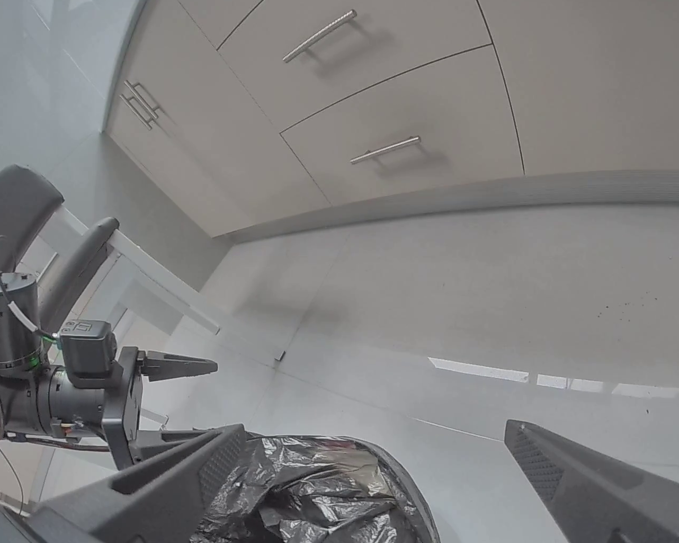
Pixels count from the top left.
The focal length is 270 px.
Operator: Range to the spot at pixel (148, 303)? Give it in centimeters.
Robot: 103.4
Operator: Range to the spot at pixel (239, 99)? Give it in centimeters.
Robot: 53.6
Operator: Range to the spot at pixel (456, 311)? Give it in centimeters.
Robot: 43.8
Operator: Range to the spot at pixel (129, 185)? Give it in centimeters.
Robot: 96.0
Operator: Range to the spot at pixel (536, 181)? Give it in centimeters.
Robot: 43.6
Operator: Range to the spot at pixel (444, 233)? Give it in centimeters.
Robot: 57.7
